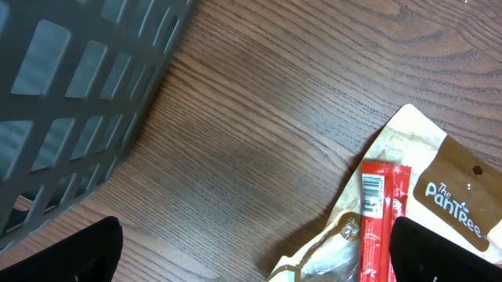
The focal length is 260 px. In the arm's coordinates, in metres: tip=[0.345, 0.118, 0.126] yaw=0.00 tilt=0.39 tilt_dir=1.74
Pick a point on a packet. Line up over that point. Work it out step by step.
Packet: at (453, 203)
Going straight down, the gripper lands at: (261, 169)
Offset right in the image ~ 0.151 m
Offset up in the image ~ -0.019 m
Image right, in the arm's axes = (cos(yaw), sin(yaw)) = (cos(0.00), sin(0.00)) = (1.000, 0.000)
Image up, in the arm's axes = (-sin(yaw), cos(yaw)) = (0.000, 1.000)
Move = offset right * image right + offset up * image up = 0.151 * (1.000, 0.000) + (-0.019) * (0.000, 1.000) = (0.151, -0.019) m
Goal = tip + move = (0.345, 0.118) + (0.151, -0.019) = (0.496, 0.099) m
Distance to move = sqrt(0.151**2 + (-0.019)**2) = 0.152 m
Lined up already (within 0.02 m)? 0.152 >= 0.02, so no
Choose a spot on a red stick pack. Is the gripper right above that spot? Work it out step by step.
Red stick pack: at (386, 177)
Going straight down, the gripper lands at: (261, 169)
Offset right in the image ~ 0.096 m
Offset up in the image ~ 0.002 m
Image right, in the arm's axes = (cos(yaw), sin(yaw)) = (cos(0.00), sin(0.00)) = (1.000, 0.000)
Image up, in the arm's axes = (-sin(yaw), cos(yaw)) = (0.000, 1.000)
Move = offset right * image right + offset up * image up = 0.096 * (1.000, 0.000) + 0.002 * (0.000, 1.000) = (0.096, 0.002) m
Goal = tip + move = (0.345, 0.118) + (0.096, 0.002) = (0.441, 0.120) m
Distance to move = sqrt(0.096**2 + 0.002**2) = 0.096 m
Lined up (within 0.02 m)? 0.096 >= 0.02, so no
